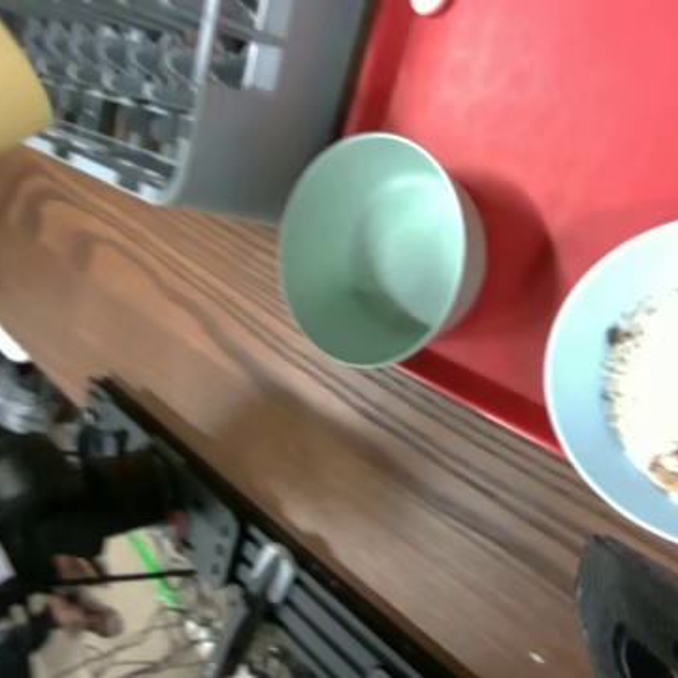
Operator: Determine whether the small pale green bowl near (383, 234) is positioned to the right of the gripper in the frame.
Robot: Yes.
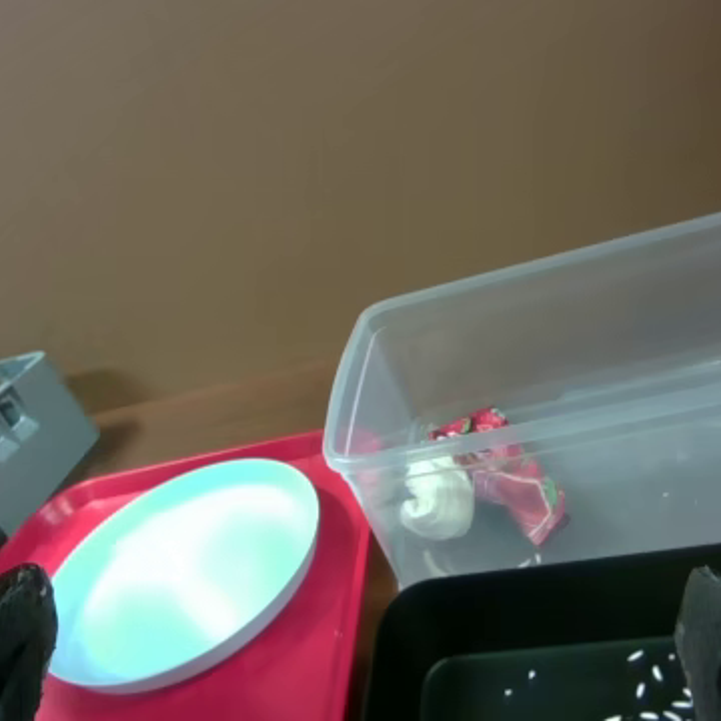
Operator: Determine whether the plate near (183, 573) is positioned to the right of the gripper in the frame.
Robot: No.
